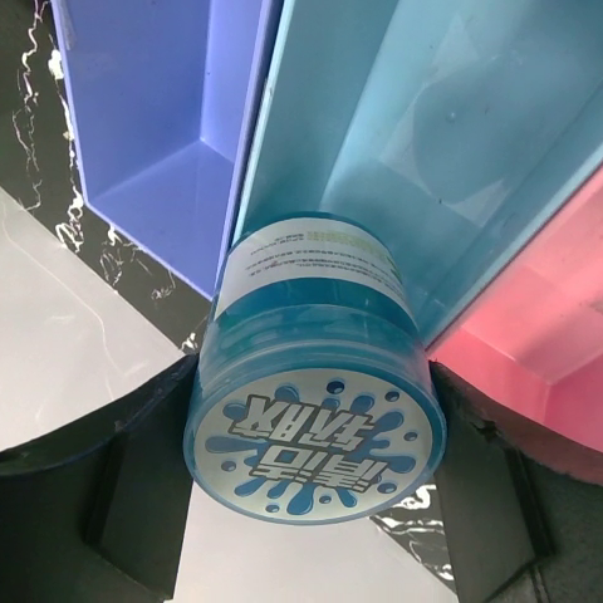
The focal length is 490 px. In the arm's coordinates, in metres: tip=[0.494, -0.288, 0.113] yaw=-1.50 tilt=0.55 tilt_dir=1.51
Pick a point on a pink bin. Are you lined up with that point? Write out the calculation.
Pink bin: pixel (596, 336)
Where the gripper would land: (319, 369)
Error right in the picture ≈ 0.075 m
Error up in the picture ≈ -0.029 m (measured in the arm's xy plane; from this camera angle, the point appears above the landing spot)
Picture right, in the arm's axes = (cos(yaw), sin(yaw)) = (cos(-1.50), sin(-1.50)) = (0.071, -0.997)
Picture up, in the arm's axes = (-sin(yaw), cos(yaw)) = (0.997, 0.071)
Move = error right * picture right + error up * picture up = 0.075 * (0.071, -0.997) + (-0.029) * (0.997, 0.071) = (-0.024, -0.077) m
Target = tip + move = (0.494, -0.288) + (-0.024, -0.077) = (0.470, -0.365) m
Length of the move = sqrt((-0.024)^2 + (-0.077)^2) = 0.081 m
Lined up (within 0.02 m)? 0.081 >= 0.02, so no
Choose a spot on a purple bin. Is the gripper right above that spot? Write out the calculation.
Purple bin: pixel (166, 74)
Where the gripper would land: (319, 369)
Error right in the picture ≈ -0.111 m
Error up in the picture ≈ 0.046 m
Picture right, in the arm's axes = (cos(yaw), sin(yaw)) = (cos(-1.50), sin(-1.50)) = (0.071, -0.997)
Picture up, in the arm's axes = (-sin(yaw), cos(yaw)) = (0.997, 0.071)
Move = error right * picture right + error up * picture up = -0.111 * (0.071, -0.997) + 0.046 * (0.997, 0.071) = (0.038, 0.114) m
Target = tip + move = (0.494, -0.288) + (0.038, 0.114) = (0.532, -0.174) m
Length of the move = sqrt(0.038^2 + 0.114^2) = 0.120 m
Lined up (within 0.02 m)? 0.120 >= 0.02, so no
